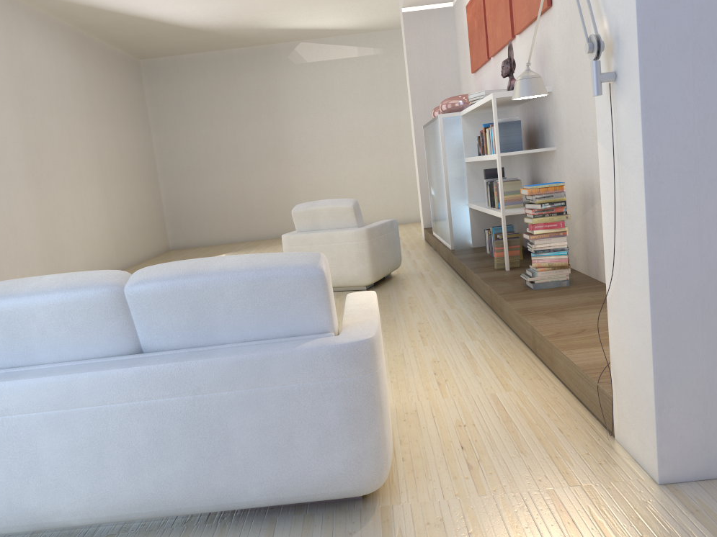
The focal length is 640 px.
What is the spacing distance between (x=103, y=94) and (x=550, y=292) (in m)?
8.28

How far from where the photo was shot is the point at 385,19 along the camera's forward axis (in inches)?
428

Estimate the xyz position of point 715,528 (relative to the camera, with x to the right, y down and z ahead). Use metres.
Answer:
(0.98, 0.72, 1.76)

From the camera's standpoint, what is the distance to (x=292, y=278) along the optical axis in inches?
78.2

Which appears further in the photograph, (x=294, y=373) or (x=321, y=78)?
(x=321, y=78)

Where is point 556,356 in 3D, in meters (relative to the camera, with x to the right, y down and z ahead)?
(0.94, 0.42, 3.01)

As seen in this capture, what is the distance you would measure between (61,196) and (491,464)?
746 centimetres

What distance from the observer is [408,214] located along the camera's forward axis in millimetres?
12279

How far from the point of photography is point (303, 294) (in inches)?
79.0

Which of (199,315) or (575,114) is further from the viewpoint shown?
(575,114)

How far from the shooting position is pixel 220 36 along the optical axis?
10.7 meters

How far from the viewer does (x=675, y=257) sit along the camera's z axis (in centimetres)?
190

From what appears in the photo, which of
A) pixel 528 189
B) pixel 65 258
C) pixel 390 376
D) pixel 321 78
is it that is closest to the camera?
pixel 390 376

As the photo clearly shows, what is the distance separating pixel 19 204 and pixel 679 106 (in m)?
7.10

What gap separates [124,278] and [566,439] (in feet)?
5.53

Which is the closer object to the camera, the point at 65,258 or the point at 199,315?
the point at 199,315

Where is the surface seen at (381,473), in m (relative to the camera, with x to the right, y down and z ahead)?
(0.07, 0.65, 2.04)

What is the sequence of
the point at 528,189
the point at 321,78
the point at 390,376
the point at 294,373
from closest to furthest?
the point at 294,373 → the point at 390,376 → the point at 528,189 → the point at 321,78

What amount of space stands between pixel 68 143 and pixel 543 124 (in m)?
6.34

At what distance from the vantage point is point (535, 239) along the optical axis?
4.25m

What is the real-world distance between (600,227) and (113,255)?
7.55m

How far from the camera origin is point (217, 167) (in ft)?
39.9

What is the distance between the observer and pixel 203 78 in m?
11.9
